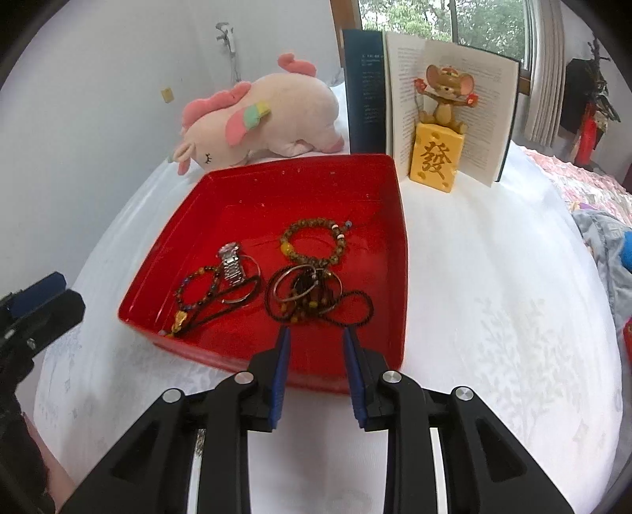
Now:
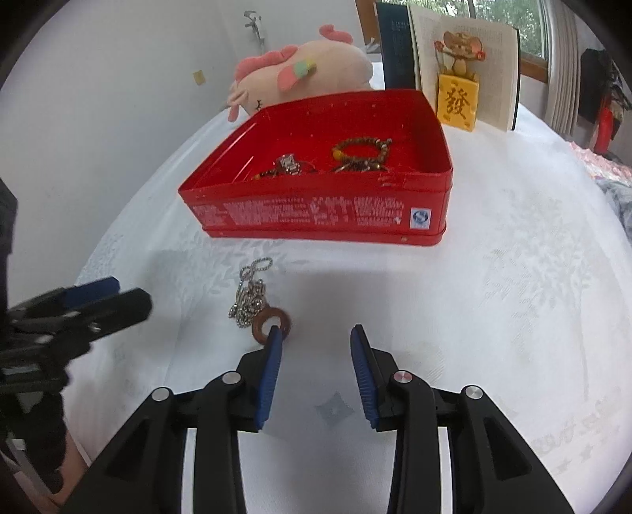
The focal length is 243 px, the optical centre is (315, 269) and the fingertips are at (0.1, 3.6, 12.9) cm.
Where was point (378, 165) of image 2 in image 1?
[330, 272]
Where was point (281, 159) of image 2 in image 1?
[223, 254]
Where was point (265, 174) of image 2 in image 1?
[208, 269]
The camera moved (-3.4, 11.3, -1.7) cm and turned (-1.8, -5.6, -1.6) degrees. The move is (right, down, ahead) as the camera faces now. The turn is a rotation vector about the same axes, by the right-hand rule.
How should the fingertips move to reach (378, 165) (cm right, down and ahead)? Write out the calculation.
In image 1: (330, 272)
Lens distortion: too large to triangulate
Depth ≈ 24.5 cm
Right of the camera ≈ 7.0 cm
Down from the camera ≈ -11.5 cm
From the fingertips = (right, down, depth) - fingertips = (7.0, -11.5, 24.5) - (0.1, 3.6, 12.9) = (6.9, -15.1, 11.6) cm
Between the fingers? no
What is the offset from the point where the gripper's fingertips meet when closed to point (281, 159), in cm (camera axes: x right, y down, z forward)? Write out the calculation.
In image 1: (223, 254)
Lens distortion: too large to triangulate
Depth ≈ 28.3 cm
Right of the camera ≈ -4.3 cm
Down from the camera ≈ -13.9 cm
From the fingertips = (right, down, depth) - fingertips = (-4.3, -13.9, 28.3) - (0.1, 3.6, 12.9) = (-4.4, -17.5, 15.4) cm
Between the fingers? no
